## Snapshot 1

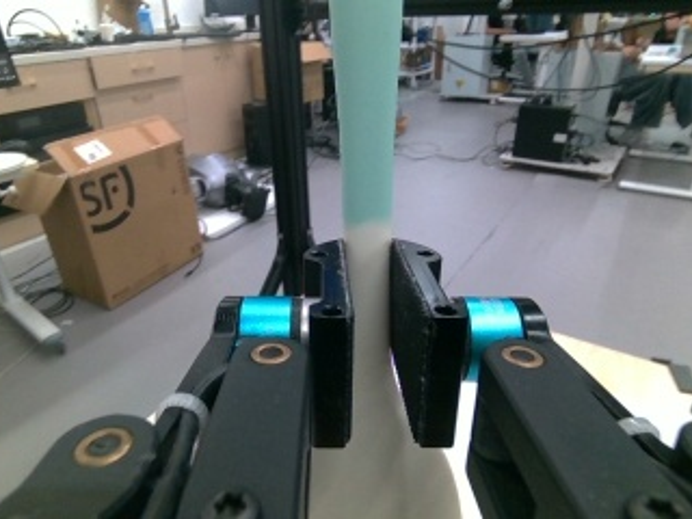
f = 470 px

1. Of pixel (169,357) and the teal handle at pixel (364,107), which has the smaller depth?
teal handle at pixel (364,107)
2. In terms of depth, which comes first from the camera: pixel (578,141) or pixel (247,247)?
pixel (247,247)
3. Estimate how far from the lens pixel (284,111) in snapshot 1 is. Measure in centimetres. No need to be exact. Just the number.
122
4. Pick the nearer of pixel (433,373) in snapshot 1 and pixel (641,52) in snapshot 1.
pixel (433,373) in snapshot 1
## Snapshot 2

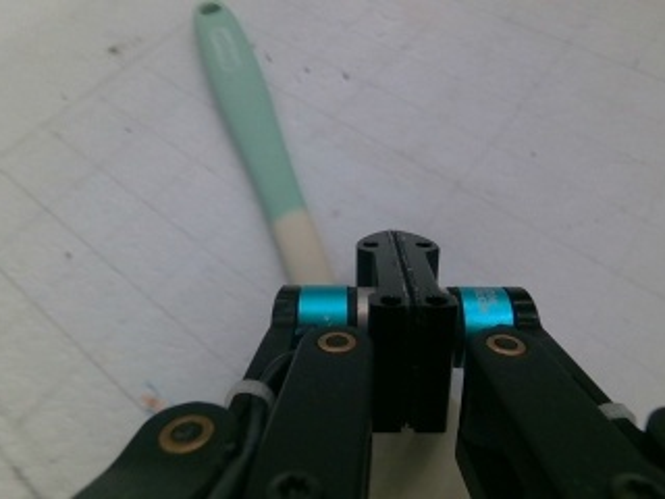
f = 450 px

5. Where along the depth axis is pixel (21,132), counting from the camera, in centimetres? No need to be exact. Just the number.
16
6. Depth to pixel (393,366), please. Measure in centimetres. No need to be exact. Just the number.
8
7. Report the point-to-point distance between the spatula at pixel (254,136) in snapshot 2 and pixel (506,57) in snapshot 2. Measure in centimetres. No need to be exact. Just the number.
9
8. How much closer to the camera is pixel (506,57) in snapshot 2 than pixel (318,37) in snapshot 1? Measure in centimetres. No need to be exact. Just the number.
303
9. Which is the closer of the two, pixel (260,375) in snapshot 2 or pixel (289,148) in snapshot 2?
pixel (260,375) in snapshot 2
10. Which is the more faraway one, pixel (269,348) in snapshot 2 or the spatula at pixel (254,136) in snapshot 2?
spatula at pixel (254,136) in snapshot 2
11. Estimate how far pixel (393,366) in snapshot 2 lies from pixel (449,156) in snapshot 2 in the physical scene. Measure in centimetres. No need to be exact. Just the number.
8
